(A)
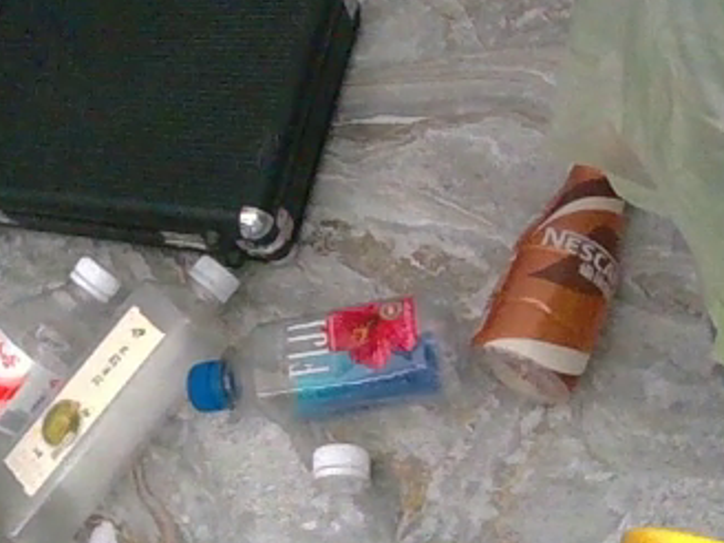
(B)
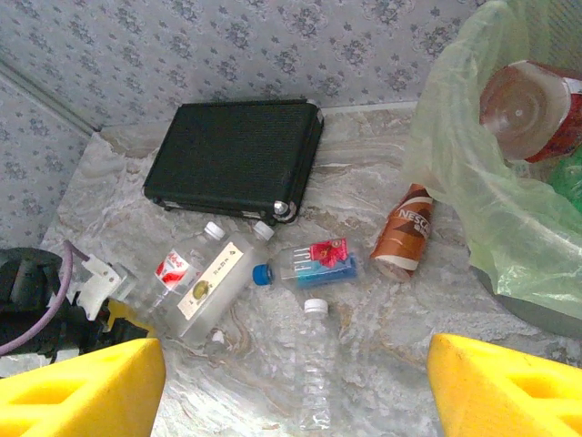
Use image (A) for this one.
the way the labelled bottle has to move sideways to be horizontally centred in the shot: right.
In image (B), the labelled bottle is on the left.
